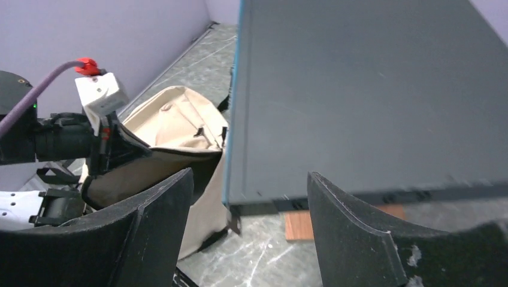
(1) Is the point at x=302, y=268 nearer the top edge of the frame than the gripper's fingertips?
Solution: no
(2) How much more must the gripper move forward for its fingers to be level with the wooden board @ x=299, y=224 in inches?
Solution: 4.8 inches
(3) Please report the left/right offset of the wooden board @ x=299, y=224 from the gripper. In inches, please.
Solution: right: 3.3 inches
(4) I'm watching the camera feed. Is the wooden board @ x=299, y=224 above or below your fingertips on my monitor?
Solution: below
